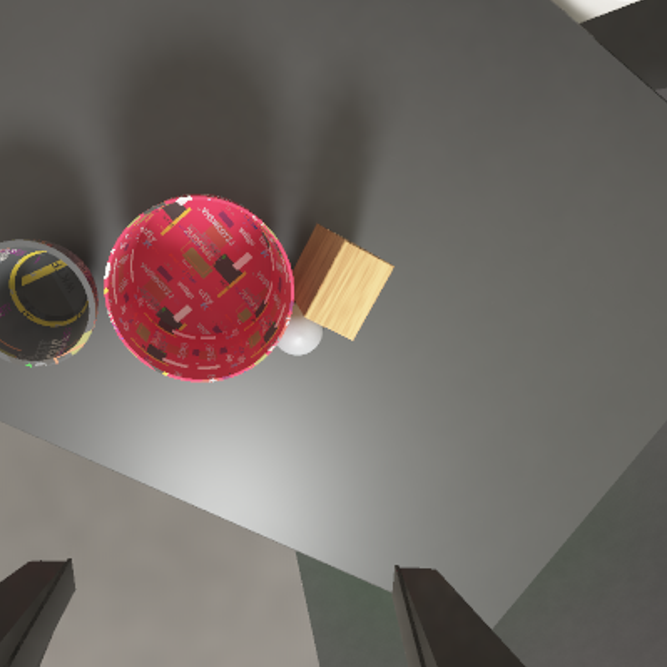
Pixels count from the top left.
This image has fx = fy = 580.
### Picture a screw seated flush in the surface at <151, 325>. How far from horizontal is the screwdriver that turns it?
roughly 4°

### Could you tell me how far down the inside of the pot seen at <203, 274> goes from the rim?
roughly 0.098 m

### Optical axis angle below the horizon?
roughly 71°

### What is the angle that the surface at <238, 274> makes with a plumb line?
roughly 90°

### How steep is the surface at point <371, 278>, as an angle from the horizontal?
roughly 0°

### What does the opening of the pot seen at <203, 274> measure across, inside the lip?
roughly 0.119 m

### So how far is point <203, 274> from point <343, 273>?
roughly 0.141 m

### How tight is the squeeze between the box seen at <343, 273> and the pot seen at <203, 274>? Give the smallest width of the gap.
roughly 0.008 m

